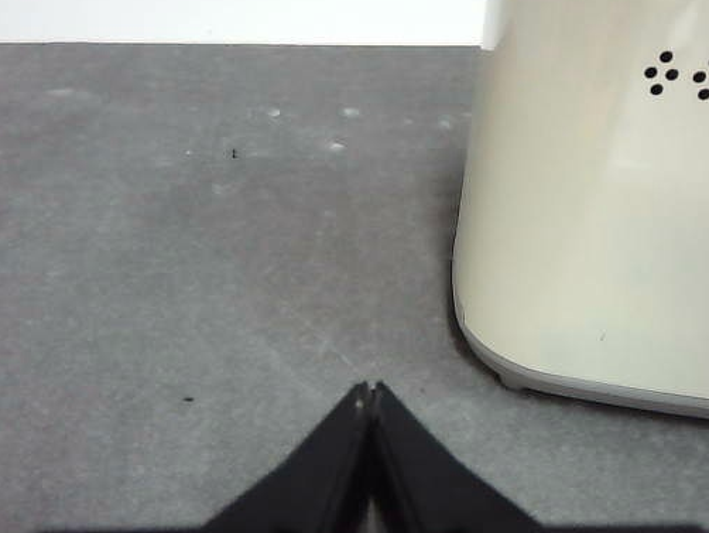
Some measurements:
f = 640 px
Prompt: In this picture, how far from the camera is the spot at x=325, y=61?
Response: 66.0cm

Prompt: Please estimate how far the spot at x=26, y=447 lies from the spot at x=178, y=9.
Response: 55.7cm

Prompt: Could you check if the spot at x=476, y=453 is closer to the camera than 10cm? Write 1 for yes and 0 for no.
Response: 0

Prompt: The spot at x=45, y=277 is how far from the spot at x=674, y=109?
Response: 30.8cm

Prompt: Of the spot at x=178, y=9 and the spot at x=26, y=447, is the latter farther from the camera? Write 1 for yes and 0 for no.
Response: 0

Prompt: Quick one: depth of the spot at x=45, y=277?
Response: 34.7cm

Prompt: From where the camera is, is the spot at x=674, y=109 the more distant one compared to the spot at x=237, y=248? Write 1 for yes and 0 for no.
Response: 0

